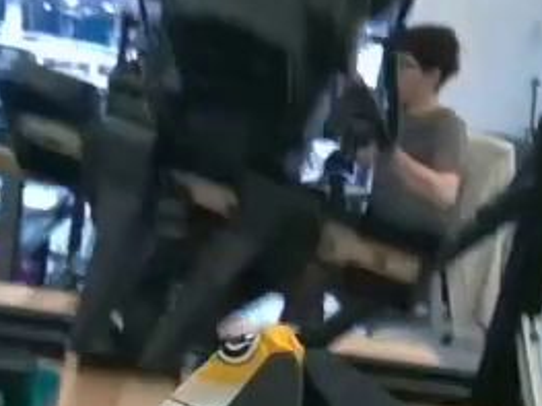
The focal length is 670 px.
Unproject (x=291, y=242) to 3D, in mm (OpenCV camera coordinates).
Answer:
(7, 15, 242)

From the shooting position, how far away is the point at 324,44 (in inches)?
9.05

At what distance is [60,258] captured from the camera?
2.708m

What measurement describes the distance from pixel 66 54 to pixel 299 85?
14.664 feet

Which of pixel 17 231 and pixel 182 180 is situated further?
pixel 17 231

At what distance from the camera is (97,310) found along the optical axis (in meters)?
0.220

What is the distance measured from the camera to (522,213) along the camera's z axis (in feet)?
2.049

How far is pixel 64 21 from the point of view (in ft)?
14.355

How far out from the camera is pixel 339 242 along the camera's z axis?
0.831 ft

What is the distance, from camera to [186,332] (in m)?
0.219

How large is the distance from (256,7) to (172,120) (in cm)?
5.4

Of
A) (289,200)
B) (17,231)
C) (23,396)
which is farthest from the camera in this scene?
(17,231)

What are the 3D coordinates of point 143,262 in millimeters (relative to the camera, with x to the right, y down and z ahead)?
(-48, 22, 246)

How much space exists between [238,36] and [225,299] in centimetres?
8.8

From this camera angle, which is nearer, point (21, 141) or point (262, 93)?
point (262, 93)

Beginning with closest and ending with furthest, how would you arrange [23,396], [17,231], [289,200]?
[289,200], [23,396], [17,231]

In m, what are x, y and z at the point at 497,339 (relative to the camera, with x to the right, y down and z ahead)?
(0.222, 0.134, 0.653)

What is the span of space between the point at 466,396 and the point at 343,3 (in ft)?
1.757

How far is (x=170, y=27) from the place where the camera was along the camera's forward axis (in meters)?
0.232

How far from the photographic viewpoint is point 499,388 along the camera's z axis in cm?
65.3

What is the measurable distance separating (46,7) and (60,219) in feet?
7.418

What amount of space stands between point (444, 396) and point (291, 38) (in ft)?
1.740
